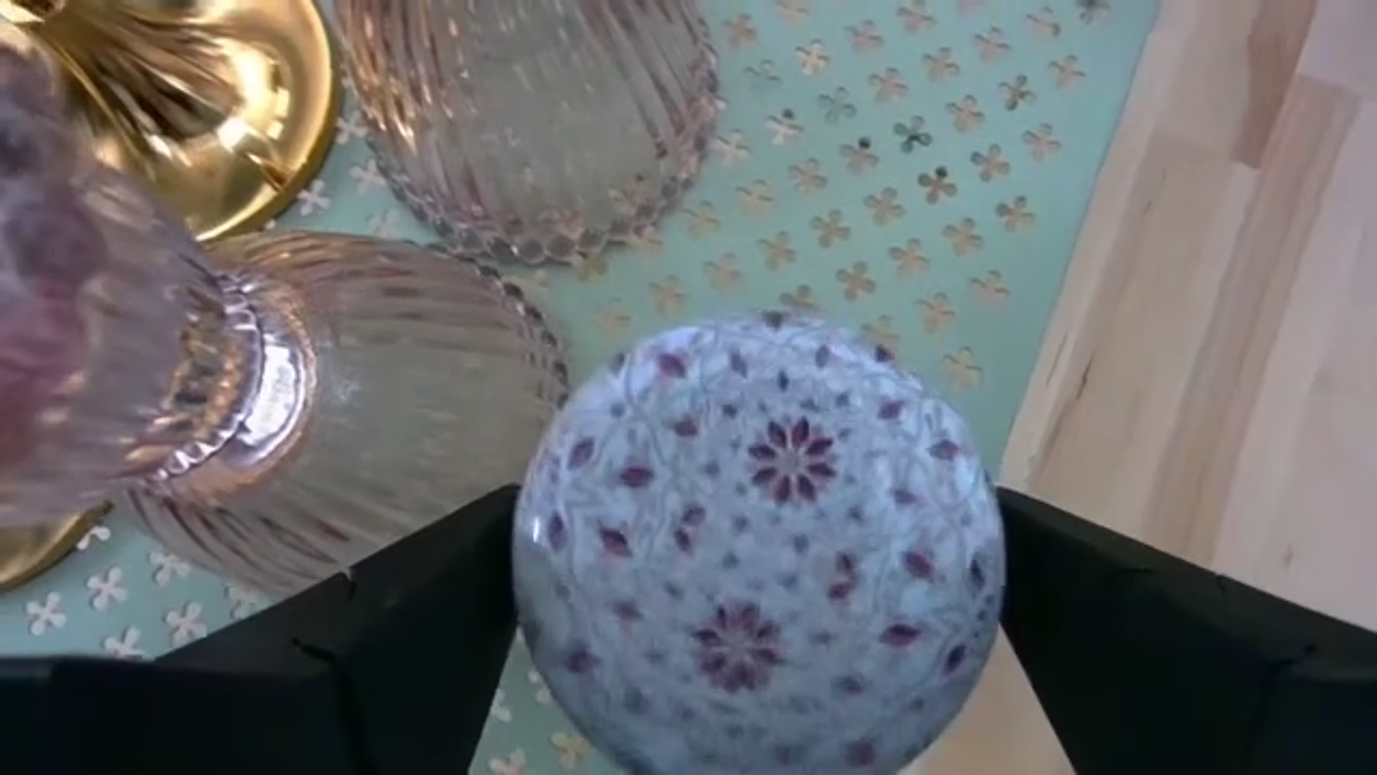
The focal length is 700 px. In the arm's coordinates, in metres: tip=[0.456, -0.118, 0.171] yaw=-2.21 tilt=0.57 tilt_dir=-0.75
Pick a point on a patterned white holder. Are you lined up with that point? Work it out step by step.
Patterned white holder: pixel (758, 545)
Spot straight below the gripper: (758, 516)
Offset right in the image: about -0.004 m
Offset up in the image: about -0.004 m
Image right, in the arm's axes = (cos(yaw), sin(yaw)) = (cos(-2.21), sin(-2.21)) = (-0.597, -0.803)
Image up, in the arm's axes = (-sin(yaw), cos(yaw)) = (0.803, -0.597)
Move = offset right * image right + offset up * image up = -0.004 * (-0.597, -0.803) + (-0.004) * (0.803, -0.597) = (-0.001, 0.006) m
Target = tip + move = (0.456, -0.118) + (-0.001, 0.006) = (0.455, -0.112) m
Length of the move = sqrt((-0.001)^2 + 0.006^2) = 0.006 m
Lined up (within 0.02 m)? 0.006 < 0.02, so yes
